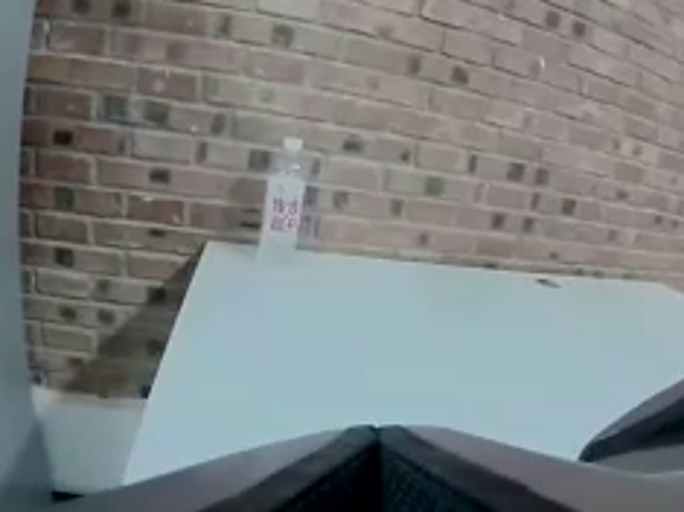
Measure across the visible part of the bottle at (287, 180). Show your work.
Physical size ~ 19.5 cm
Endpoints: (277, 253), (293, 138)
Size in pixels = sqrt((293 - 277)**2 + (253 - 138)**2) = 116 px
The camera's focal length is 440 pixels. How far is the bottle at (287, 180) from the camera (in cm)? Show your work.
Distance = focal length * physical size / size in pixels = 440 * 19.5 / 116 = 74.0 cm
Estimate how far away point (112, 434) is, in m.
0.816
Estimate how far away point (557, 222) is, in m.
1.006
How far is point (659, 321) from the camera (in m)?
0.839
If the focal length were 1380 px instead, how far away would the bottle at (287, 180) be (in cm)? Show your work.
Distance = focal length * physical size / size in pixels = 1380 * 19.5 / 116 = 232.0 cm
